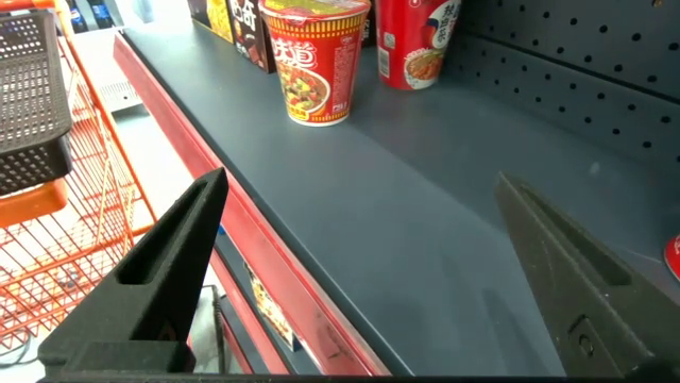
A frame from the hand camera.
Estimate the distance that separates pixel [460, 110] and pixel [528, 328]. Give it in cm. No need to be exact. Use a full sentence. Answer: A string stretched from pixel [460, 110] to pixel [528, 328] would measure 24 cm.
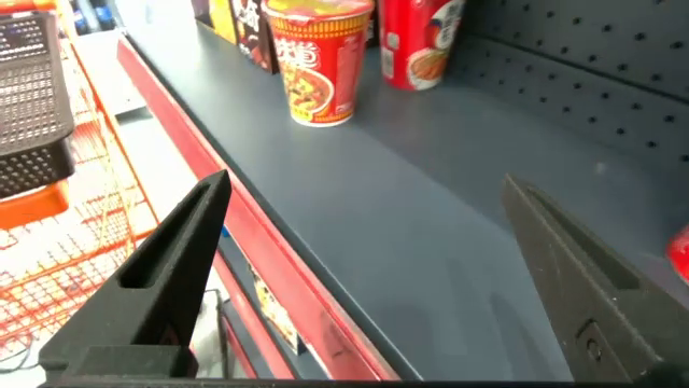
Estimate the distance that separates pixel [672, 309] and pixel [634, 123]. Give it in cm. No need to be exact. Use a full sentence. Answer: A string stretched from pixel [672, 309] to pixel [634, 123] would measure 34 cm.
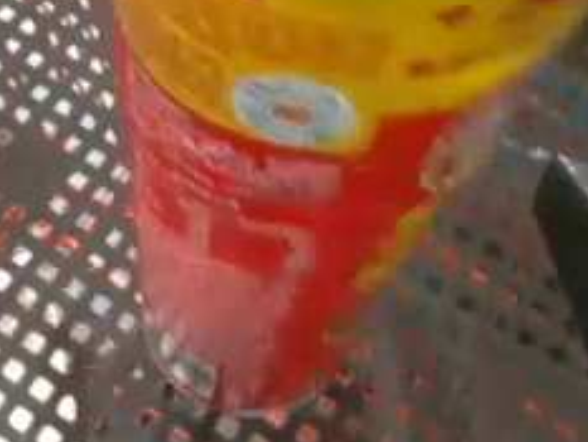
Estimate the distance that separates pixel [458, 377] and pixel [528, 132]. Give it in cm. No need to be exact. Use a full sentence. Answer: A string stretched from pixel [458, 377] to pixel [528, 132] would measure 10 cm.
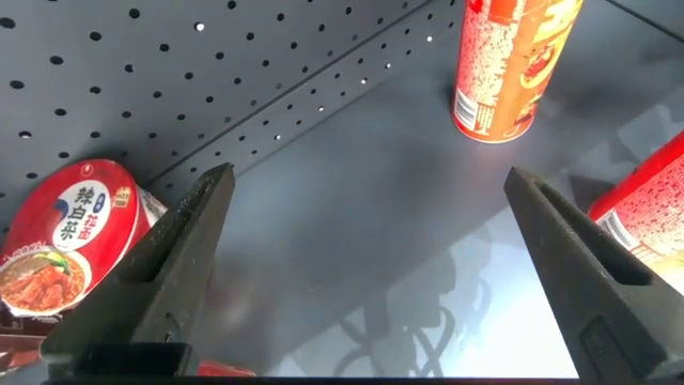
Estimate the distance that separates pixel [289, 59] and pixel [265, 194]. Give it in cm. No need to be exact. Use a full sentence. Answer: A string stretched from pixel [289, 59] to pixel [265, 194] would measure 12 cm.
